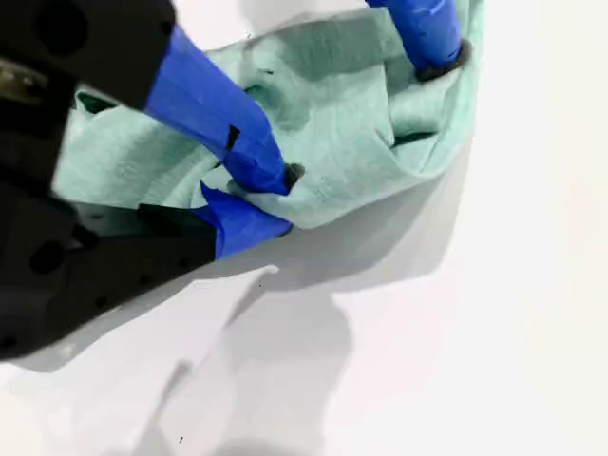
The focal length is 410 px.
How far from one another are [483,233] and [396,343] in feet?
0.162

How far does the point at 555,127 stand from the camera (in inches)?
5.61

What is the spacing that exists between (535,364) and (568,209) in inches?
2.07

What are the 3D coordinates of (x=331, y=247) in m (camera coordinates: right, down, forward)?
(0.002, 0.012, 0.160)

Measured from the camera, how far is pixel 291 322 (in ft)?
0.506

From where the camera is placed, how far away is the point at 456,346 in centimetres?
12.7

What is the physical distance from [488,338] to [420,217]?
5.0cm

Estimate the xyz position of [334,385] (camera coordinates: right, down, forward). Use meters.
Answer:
(0.003, 0.061, 0.137)

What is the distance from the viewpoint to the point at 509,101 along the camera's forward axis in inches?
6.09

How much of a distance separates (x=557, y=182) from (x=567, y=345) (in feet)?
0.181

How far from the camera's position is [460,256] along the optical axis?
0.450 ft

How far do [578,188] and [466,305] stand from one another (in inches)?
2.09

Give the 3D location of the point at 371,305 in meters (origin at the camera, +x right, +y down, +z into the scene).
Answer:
(0.016, 0.033, 0.143)

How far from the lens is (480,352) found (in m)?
0.123

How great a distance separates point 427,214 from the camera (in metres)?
0.149

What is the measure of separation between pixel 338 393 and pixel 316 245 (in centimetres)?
5.9

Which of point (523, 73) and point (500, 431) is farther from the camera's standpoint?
point (523, 73)

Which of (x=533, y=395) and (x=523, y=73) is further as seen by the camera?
(x=523, y=73)

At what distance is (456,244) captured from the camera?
140 millimetres

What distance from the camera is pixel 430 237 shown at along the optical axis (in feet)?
0.475
